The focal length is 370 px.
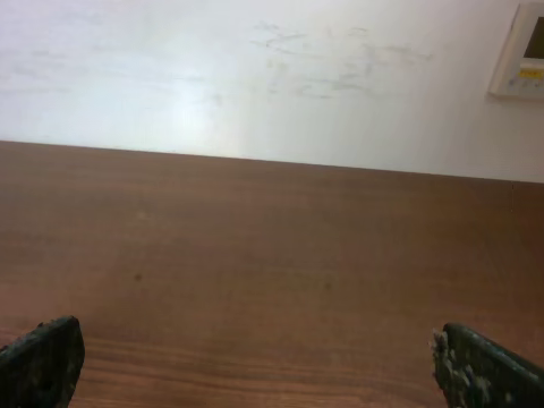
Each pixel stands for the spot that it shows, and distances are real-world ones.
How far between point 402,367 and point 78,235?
35.3cm

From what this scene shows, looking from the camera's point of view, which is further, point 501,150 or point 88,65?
point 501,150

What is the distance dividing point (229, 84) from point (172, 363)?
1.397ft

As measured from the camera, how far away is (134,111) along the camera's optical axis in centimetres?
59.2

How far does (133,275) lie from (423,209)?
39.5 centimetres

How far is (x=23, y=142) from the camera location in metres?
0.62

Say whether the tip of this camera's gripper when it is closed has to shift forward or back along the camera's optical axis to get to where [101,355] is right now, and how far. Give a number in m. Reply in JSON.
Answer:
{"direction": "forward", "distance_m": 0.182}

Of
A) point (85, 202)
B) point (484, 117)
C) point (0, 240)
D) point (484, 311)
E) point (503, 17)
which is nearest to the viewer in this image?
point (484, 311)

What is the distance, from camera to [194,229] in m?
0.43

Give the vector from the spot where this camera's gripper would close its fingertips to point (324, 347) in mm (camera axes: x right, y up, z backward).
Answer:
(46, -83, -208)

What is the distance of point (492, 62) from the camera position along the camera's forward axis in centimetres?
55.2

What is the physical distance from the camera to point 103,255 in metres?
0.38

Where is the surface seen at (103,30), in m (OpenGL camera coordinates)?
(-0.249, 0.257, -0.534)

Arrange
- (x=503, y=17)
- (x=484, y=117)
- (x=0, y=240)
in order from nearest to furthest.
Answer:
(x=0, y=240) → (x=503, y=17) → (x=484, y=117)

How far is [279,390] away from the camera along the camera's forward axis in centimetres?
26.6

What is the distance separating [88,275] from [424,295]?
0.33 m

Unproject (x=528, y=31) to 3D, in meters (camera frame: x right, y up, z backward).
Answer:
(0.356, 0.240, -0.514)

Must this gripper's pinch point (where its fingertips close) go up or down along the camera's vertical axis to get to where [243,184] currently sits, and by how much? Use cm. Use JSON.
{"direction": "up", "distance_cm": 6.4}

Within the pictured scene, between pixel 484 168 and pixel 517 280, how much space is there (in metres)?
0.29

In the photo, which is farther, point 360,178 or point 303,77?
point 360,178

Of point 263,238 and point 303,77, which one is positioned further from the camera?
point 303,77

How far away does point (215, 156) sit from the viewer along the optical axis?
0.63 metres

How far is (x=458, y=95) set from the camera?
0.58 meters

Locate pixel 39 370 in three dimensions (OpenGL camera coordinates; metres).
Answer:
(-0.049, -0.035, -0.075)

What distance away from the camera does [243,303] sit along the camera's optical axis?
1.107ft

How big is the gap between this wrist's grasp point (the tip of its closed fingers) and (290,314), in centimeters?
24.5

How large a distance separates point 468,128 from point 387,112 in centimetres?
13.8
